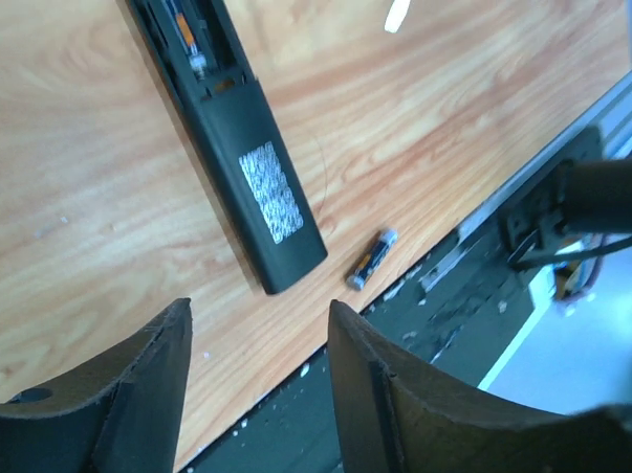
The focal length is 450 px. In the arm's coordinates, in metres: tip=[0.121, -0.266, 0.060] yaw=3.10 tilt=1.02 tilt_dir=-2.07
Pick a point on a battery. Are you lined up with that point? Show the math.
Battery: at (373, 256)
Spot straight below the gripper: (183, 293)
Gap right in the image ~ 0.111 m
Gap up in the image ~ 0.015 m
Image right, in the arm's axes = (cos(yaw), sin(yaw)) = (cos(3.10), sin(3.10)) = (-0.999, 0.042)
Image up, in the arm's axes = (-sin(yaw), cos(yaw)) = (-0.042, -0.999)
Move = gap right * image right + gap up * image up = 0.111 * (-0.999, 0.042) + 0.015 * (-0.042, -0.999) = (-0.112, -0.010) m
New position = tip + move = (0.121, -0.266) + (-0.112, -0.010) = (0.009, -0.276) m
Length of the move = sqrt((-0.112)**2 + (-0.010)**2) = 0.112 m
Lined up (within 0.02 m)? 0.112 >= 0.02, so no
